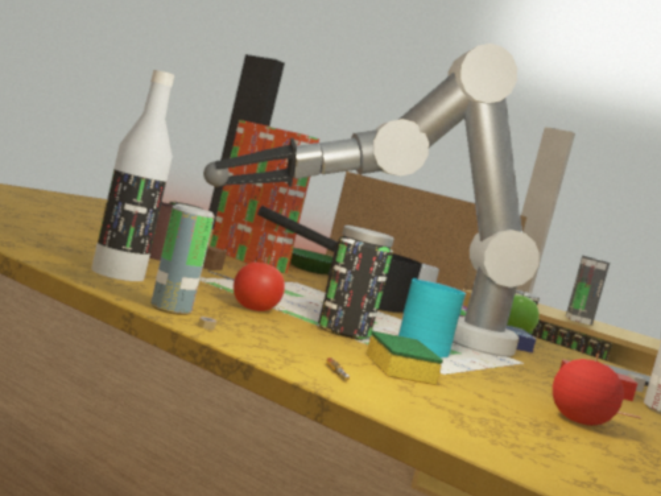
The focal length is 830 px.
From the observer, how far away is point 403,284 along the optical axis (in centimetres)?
150.6

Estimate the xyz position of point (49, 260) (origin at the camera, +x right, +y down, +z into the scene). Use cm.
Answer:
(-40.3, 1.8, 119.9)

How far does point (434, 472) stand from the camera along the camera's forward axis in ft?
2.494

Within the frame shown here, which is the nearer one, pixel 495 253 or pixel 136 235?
pixel 136 235

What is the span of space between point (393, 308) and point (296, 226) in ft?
0.828

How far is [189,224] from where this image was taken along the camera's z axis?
1029 mm

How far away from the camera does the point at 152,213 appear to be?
1.197 metres

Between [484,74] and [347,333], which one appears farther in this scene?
[484,74]

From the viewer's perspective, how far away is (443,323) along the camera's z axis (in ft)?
3.857

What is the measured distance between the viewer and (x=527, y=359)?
136.3cm

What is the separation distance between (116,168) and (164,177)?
0.220 feet

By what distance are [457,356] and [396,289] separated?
295mm

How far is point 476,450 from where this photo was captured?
2.551ft

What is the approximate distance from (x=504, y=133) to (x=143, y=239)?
0.582 meters

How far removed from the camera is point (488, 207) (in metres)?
1.319

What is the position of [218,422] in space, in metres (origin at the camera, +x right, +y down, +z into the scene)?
(-0.384, 0.599, 2.841)

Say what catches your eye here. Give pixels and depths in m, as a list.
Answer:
- box (246, 201): 1.710 m
- bottle (136, 190): 1.176 m
